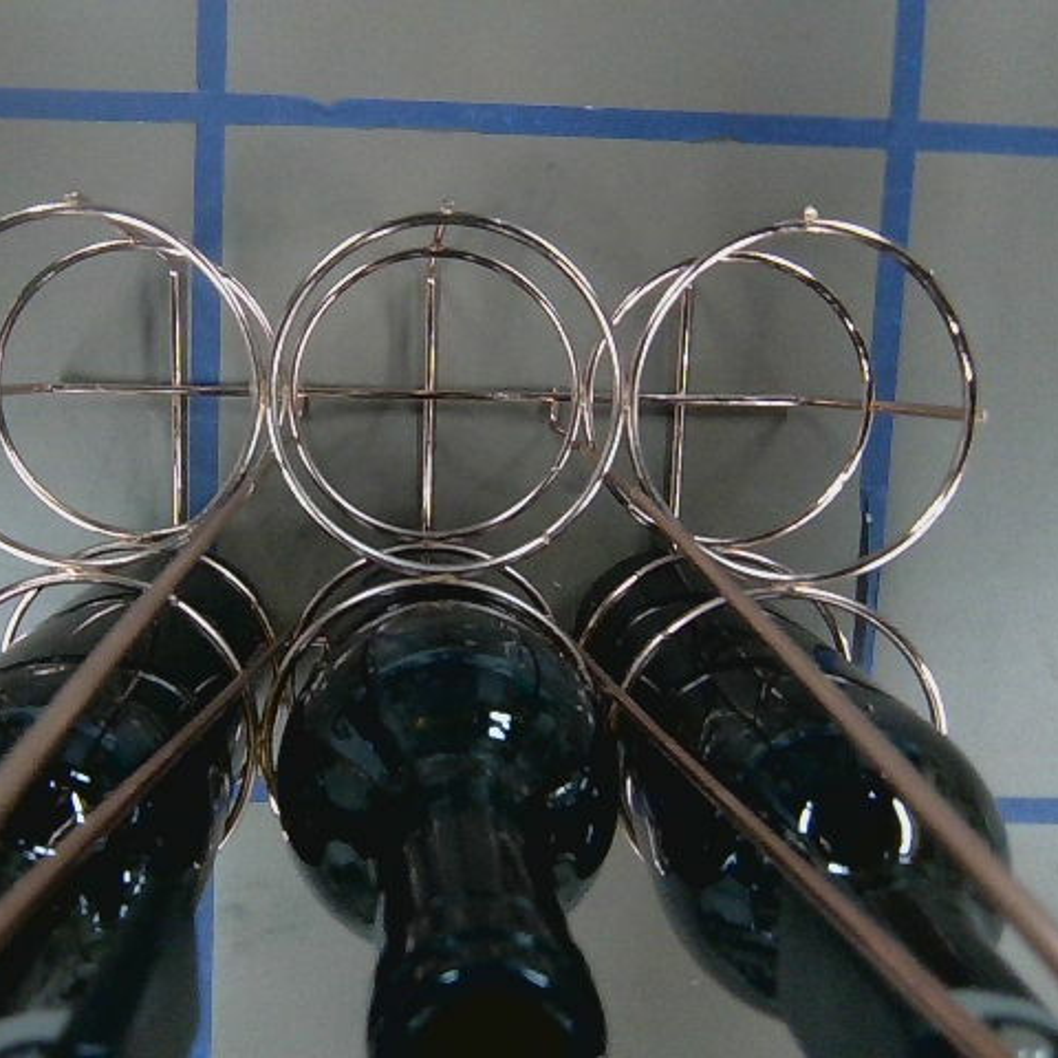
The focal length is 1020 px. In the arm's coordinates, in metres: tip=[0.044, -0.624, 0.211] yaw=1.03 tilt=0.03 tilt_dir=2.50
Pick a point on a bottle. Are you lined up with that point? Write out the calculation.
Bottle: at (717, 688)
Where the gripper would land: (483, 905)
Error right in the image ≈ 0.063 m
Error up in the image ≈ 0.014 m
Image right, in the arm's axes = (cos(yaw), sin(yaw)) = (cos(1.03), sin(1.03)) = (0.515, 0.857)
Image up, in the arm's axes = (-sin(yaw), cos(yaw)) = (-0.857, 0.515)
Move = error right * image right + error up * image up = 0.063 * (0.515, 0.857) + 0.014 * (-0.857, 0.515) = (0.020, 0.061) m
Goal = tip + move = (0.044, -0.624) + (0.020, 0.061) = (0.064, -0.563) m
Distance to move = sqrt(0.020^2 + 0.061^2) = 0.064 m
Lined up (within 0.02 m)? 0.064 >= 0.02, so no
